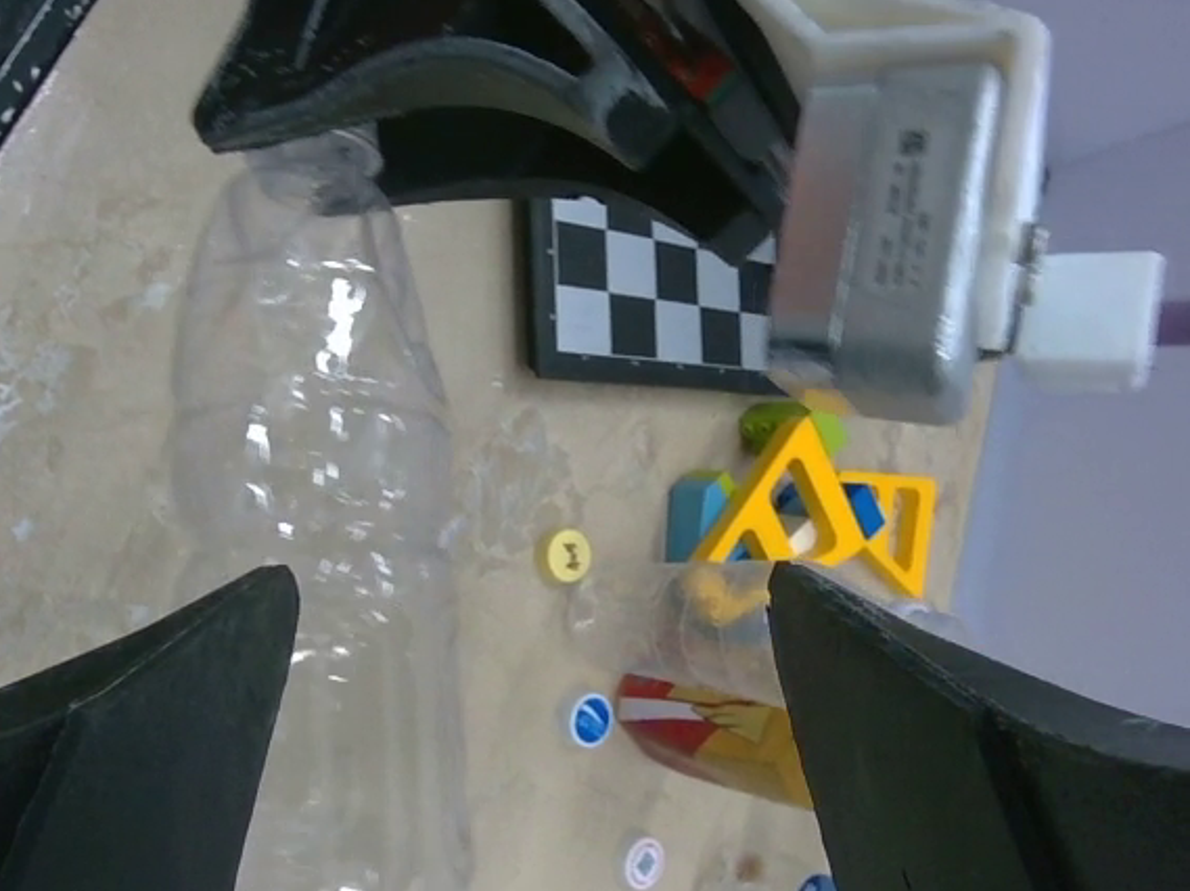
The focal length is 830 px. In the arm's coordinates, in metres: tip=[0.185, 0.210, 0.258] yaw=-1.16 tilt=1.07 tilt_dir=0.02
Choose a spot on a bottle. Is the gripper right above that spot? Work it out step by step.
Bottle: at (369, 833)
Going straight down, the gripper lands at: (200, 558)
Offset right in the picture: about 0.080 m
Offset up in the picture: about -0.131 m
Picture right, in the arm's axes = (cos(yaw), sin(yaw)) = (cos(-1.16), sin(-1.16)) = (0.399, -0.917)
Picture up, in the arm's axes = (-sin(yaw), cos(yaw)) = (0.917, 0.399)
Move = offset right * picture right + offset up * picture up = 0.080 * (0.399, -0.917) + (-0.131) * (0.917, 0.399) = (-0.088, -0.126) m
Goal = tip + move = (0.185, 0.210) + (-0.088, -0.126) = (0.097, 0.084) m
Length of the move = sqrt((-0.088)^2 + (-0.126)^2) = 0.154 m
Lined up (within 0.02 m)? 0.154 >= 0.02, so no
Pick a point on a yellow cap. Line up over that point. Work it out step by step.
Yellow cap: at (565, 551)
Going straight down, the gripper lands at: (200, 558)
Offset right in the picture: about 0.187 m
Offset up in the picture: about 0.004 m
Picture right, in the arm's axes = (cos(yaw), sin(yaw)) = (cos(-1.16), sin(-1.16)) = (0.399, -0.917)
Picture up, in the arm's axes = (-sin(yaw), cos(yaw)) = (0.917, 0.399)
Move = offset right * picture right + offset up * picture up = 0.187 * (0.399, -0.917) + 0.004 * (0.917, 0.399) = (0.078, -0.170) m
Goal = tip + move = (0.185, 0.210) + (0.078, -0.170) = (0.263, 0.040) m
Length of the move = sqrt(0.078^2 + (-0.170)^2) = 0.187 m
Lined up before moving (within 0.02 m)? 0.187 >= 0.02, so no
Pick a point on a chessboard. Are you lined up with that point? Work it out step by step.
Chessboard: at (634, 306)
Going straight down, the gripper lands at: (200, 558)
Offset right in the picture: about 0.227 m
Offset up in the picture: about 0.142 m
Picture right, in the arm's axes = (cos(yaw), sin(yaw)) = (cos(-1.16), sin(-1.16)) = (0.399, -0.917)
Picture up, in the arm's axes = (-sin(yaw), cos(yaw)) = (0.917, 0.399)
Move = offset right * picture right + offset up * picture up = 0.227 * (0.399, -0.917) + 0.142 * (0.917, 0.399) = (0.221, -0.152) m
Goal = tip + move = (0.185, 0.210) + (0.221, -0.152) = (0.406, 0.058) m
Length of the move = sqrt(0.221^2 + (-0.152)^2) = 0.268 m
Lined up (within 0.02 m)? 0.268 >= 0.02, so no
